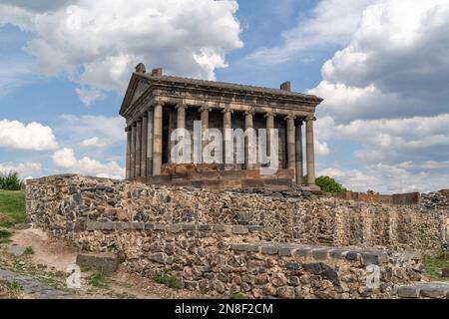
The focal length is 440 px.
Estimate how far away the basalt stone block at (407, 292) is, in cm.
502.0
